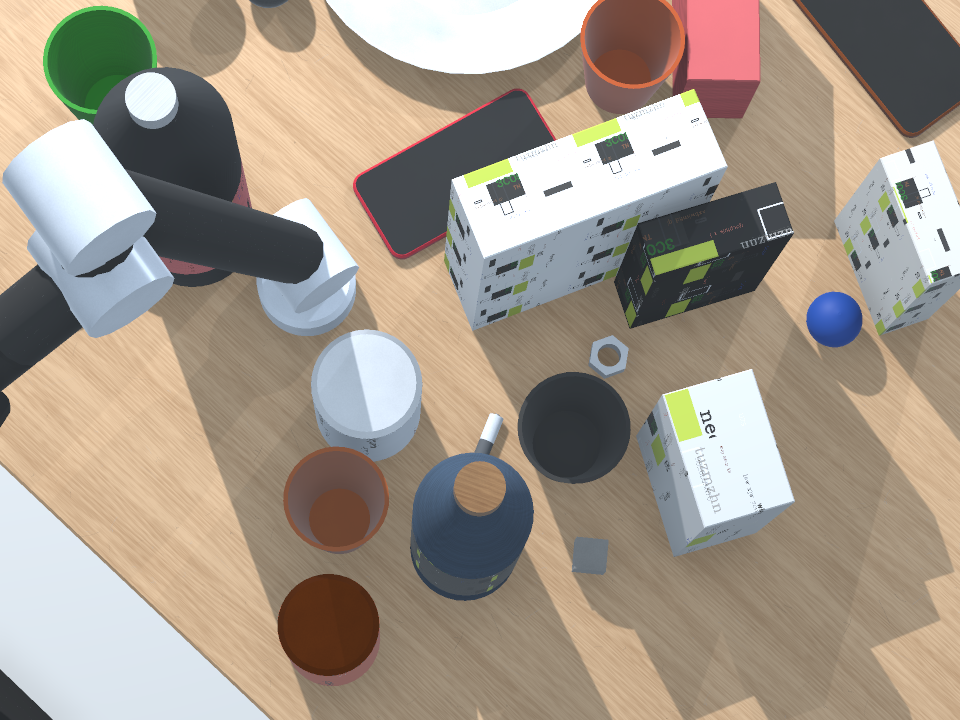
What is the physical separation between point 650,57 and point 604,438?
28.3cm

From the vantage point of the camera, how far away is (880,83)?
5.669 feet

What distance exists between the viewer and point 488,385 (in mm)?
1682

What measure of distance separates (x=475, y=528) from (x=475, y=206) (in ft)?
0.674

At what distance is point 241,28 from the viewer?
1.726 metres

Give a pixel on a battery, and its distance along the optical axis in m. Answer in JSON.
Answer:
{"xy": [489, 434], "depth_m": 1.665}

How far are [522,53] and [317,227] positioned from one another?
0.235m

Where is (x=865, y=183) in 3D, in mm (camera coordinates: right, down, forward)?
(262, -120, 1605)

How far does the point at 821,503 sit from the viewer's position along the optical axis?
1.675m

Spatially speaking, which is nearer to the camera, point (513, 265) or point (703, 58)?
point (513, 265)

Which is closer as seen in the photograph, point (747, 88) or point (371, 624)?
point (371, 624)

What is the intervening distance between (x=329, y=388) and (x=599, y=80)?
29.1 cm

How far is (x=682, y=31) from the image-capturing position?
1638mm

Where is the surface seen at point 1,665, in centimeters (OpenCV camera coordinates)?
(-49.2, 31.4, 242.8)

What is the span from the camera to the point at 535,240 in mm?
1480

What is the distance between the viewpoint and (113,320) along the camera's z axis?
4.015ft

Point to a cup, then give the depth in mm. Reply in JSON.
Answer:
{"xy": [629, 51], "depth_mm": 1730}

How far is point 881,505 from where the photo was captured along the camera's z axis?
167.6cm
